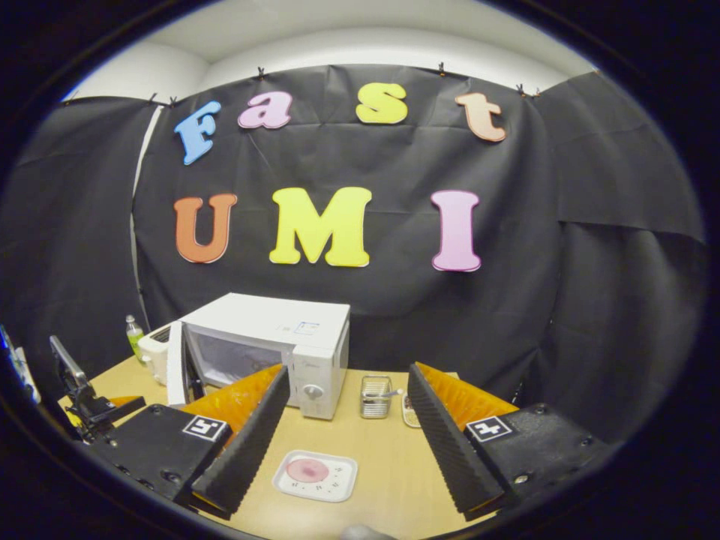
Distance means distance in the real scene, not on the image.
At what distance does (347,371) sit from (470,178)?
84.1cm

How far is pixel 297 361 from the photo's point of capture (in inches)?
16.81

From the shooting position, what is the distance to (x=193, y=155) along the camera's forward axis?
66.9 cm

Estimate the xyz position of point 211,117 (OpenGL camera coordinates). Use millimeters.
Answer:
(-586, 723, -648)

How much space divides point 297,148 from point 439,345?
95.4cm

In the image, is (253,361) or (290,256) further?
(290,256)

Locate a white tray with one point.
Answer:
(315, 475)

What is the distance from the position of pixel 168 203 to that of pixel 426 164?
95.4 cm

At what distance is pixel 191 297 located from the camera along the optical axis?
0.747m

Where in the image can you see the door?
[177,364]

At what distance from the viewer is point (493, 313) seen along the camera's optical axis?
75.7 centimetres

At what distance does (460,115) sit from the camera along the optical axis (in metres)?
0.679

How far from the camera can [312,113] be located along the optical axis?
0.729 meters

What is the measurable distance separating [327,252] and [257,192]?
0.363m

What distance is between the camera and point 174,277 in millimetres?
714

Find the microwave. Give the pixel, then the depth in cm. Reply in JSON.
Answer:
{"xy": [280, 337], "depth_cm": 46.5}

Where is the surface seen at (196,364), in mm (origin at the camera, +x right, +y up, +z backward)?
(-437, -291, -494)

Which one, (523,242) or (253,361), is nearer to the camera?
(253,361)

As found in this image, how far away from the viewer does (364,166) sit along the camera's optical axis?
754mm
